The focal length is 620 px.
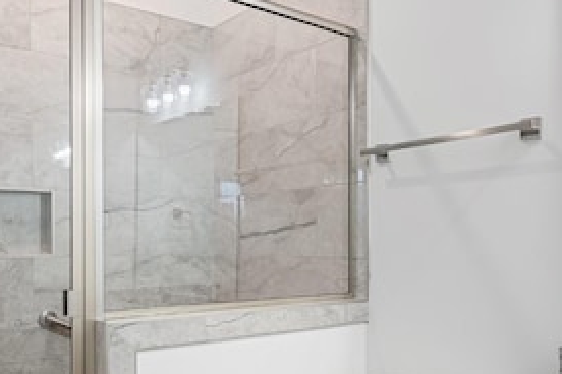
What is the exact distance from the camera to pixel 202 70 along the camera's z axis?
287 centimetres

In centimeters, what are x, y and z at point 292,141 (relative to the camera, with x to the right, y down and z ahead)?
(5, -18, 264)

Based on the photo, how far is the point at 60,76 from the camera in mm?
1903

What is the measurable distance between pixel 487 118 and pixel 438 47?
324mm

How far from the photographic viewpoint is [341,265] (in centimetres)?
234

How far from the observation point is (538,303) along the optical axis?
1695 mm

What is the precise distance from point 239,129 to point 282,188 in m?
0.38

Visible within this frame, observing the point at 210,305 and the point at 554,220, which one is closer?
the point at 554,220

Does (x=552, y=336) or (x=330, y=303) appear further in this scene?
(x=330, y=303)

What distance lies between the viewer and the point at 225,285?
242 cm

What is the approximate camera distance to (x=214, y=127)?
2.83 m

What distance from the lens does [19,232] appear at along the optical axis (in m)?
2.01

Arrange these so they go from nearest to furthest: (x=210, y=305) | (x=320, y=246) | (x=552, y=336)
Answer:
(x=552, y=336) < (x=210, y=305) < (x=320, y=246)

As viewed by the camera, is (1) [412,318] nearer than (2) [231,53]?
Yes

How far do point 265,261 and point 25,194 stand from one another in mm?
948

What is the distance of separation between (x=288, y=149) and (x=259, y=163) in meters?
0.17

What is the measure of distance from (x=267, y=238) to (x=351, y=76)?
73cm

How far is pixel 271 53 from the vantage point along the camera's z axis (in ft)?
8.87

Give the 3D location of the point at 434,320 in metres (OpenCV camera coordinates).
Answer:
(0.51, 0.44, 1.99)

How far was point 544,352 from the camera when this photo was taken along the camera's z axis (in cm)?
166

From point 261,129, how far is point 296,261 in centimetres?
64

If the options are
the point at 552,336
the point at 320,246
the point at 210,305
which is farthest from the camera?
the point at 320,246

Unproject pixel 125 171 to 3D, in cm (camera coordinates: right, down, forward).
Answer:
(-53, -4, 219)
